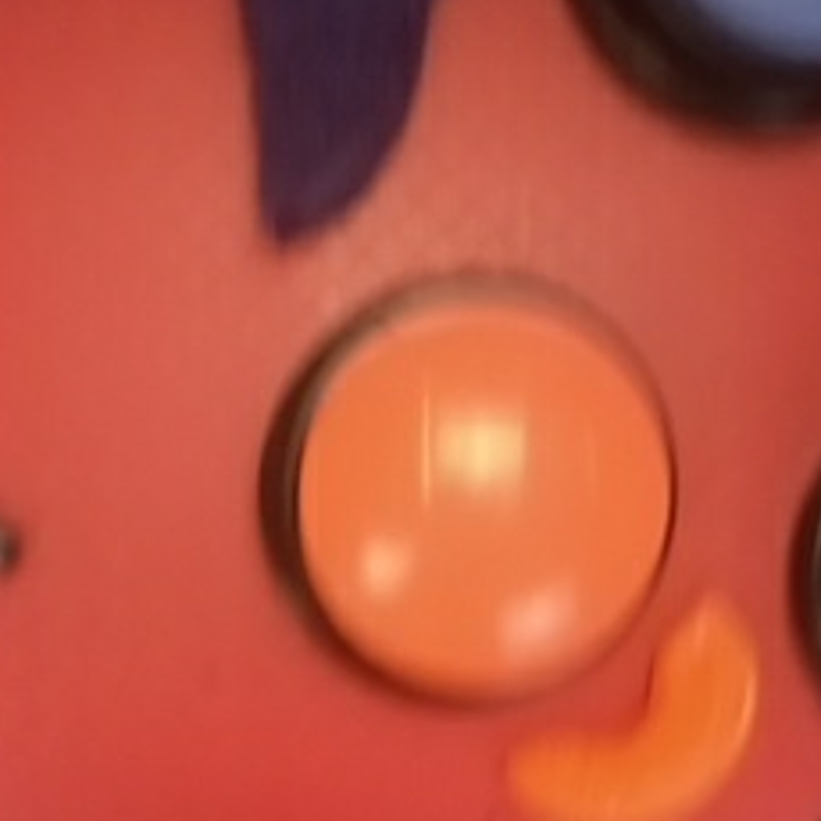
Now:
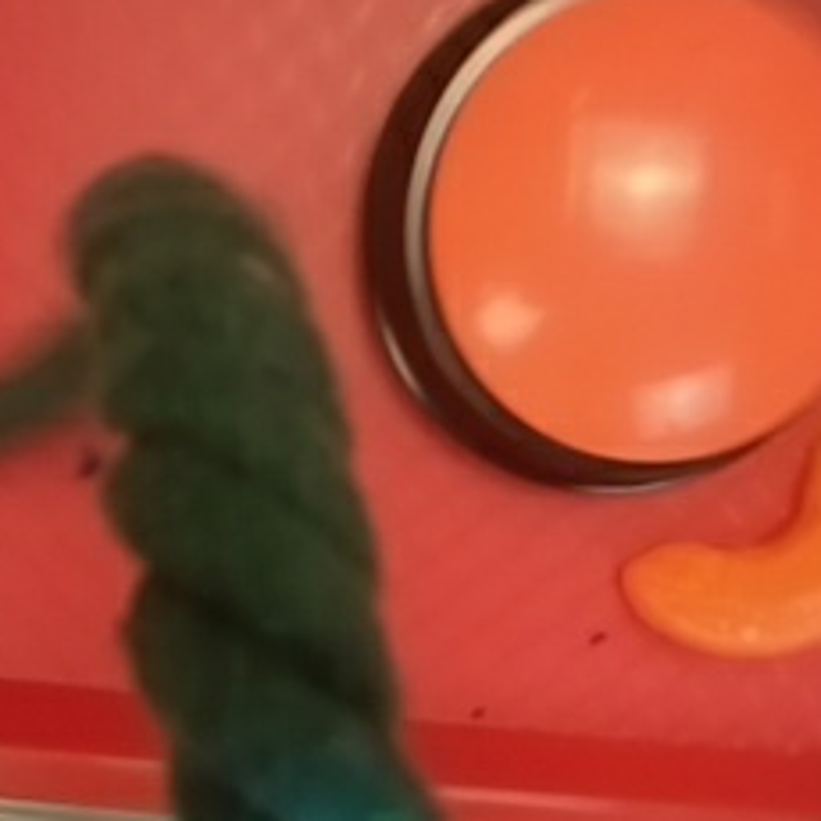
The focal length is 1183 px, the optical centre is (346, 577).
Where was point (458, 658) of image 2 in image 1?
out of view
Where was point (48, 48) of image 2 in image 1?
[3, 381]
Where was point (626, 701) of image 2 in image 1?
out of view
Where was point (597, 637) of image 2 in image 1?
out of view
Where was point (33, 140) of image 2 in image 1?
out of view
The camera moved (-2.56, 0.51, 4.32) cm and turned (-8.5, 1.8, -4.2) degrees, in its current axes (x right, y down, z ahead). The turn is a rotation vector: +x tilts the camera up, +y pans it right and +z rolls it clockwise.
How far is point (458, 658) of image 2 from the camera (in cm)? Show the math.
Same point in image 1: out of view, so can't triangulate
Depth ≈ 22.1 cm
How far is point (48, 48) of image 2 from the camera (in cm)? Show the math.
Same point in image 1: (3, 381)
Lens distortion: too large to triangulate
Depth ≈ 19.1 cm
